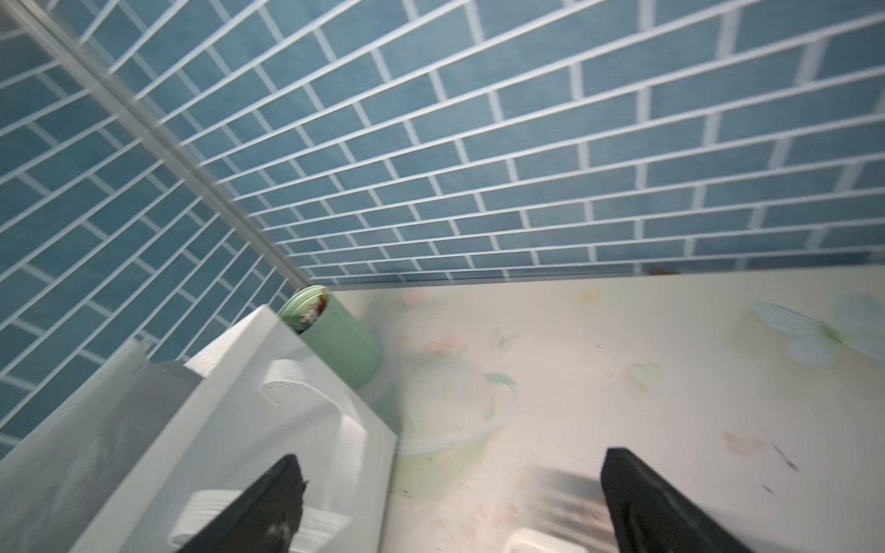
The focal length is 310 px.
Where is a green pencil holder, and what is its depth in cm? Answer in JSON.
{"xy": [336, 337], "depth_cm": 50.5}
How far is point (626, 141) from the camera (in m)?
0.37
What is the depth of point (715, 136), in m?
0.34
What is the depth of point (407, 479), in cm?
43.1
